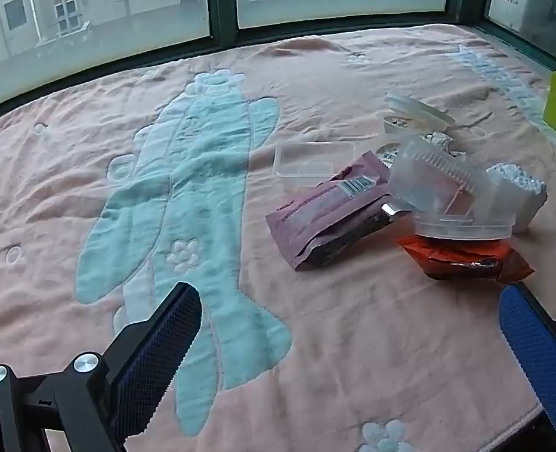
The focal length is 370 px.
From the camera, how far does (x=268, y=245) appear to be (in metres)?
0.34

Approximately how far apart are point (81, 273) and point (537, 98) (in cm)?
71.2

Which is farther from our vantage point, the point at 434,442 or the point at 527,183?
the point at 527,183

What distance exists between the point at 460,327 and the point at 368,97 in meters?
0.36

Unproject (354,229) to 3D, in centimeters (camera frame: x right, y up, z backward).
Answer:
(6.6, -0.3, -31.6)

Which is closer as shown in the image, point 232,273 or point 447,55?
point 232,273

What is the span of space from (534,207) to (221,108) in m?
0.42

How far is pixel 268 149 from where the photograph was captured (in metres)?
0.43

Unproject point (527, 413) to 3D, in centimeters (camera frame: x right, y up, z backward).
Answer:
(17.4, -14.9, -20.1)

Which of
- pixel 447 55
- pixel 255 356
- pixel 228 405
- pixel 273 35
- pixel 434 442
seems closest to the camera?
pixel 434 442

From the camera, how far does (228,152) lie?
1.422 feet

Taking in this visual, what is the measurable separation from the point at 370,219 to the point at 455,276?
91mm

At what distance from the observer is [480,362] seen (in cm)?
23.7

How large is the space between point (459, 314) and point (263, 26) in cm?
67.1

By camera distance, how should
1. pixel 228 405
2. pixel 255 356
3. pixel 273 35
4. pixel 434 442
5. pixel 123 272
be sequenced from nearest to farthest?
pixel 434 442 < pixel 228 405 < pixel 255 356 < pixel 123 272 < pixel 273 35

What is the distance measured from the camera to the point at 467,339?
0.829 feet

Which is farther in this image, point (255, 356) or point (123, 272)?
point (123, 272)

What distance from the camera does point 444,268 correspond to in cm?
26.7

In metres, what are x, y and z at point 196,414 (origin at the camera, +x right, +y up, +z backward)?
(-0.064, -0.137, -0.240)

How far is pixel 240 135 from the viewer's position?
45.8 centimetres

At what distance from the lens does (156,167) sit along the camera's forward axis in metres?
0.43

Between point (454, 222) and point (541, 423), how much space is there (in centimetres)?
19.0

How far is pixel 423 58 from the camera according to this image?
0.60 metres
